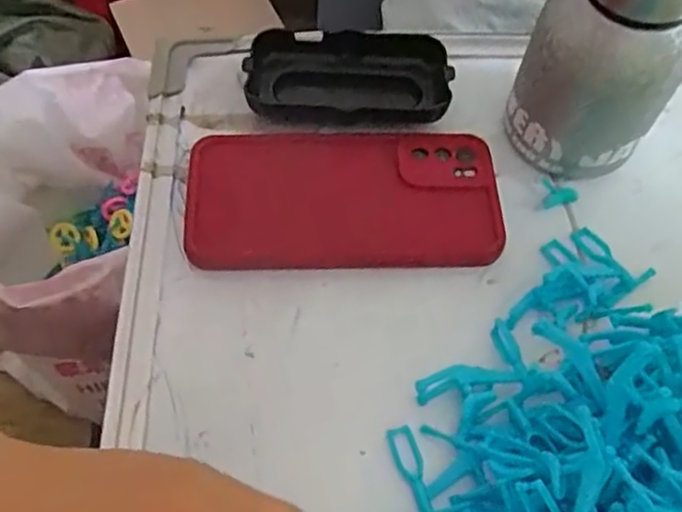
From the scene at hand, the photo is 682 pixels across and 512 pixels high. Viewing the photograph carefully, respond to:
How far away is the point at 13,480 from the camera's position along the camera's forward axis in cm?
21.3

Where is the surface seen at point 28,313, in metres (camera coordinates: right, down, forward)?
(-0.222, 0.041, 0.474)

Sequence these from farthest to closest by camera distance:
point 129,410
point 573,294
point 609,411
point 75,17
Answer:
point 75,17, point 573,294, point 129,410, point 609,411

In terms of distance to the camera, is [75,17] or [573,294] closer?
[573,294]

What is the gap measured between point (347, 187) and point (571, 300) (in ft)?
0.411

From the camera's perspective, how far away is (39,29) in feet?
2.925

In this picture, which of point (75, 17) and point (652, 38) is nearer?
point (652, 38)

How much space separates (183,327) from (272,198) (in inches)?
3.14

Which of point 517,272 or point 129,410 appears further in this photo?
point 517,272

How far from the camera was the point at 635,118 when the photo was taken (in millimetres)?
321

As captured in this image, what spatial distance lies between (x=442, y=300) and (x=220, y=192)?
0.125m

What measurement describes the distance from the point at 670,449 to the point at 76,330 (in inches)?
16.50

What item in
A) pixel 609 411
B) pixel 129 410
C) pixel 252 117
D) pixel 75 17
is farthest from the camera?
pixel 75 17

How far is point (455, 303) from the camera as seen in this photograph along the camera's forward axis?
0.331 m

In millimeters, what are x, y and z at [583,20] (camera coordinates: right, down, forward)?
(109, -105, 302)

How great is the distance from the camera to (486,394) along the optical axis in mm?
298

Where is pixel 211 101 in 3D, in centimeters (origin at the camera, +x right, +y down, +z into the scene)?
(-7.5, -8.9, 38.9)

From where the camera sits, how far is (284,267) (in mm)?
338

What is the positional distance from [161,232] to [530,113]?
0.197 m

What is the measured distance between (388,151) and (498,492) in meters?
0.177

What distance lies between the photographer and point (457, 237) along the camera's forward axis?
34.0 cm

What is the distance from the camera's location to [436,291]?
0.334 metres

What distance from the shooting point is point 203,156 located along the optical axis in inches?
13.98
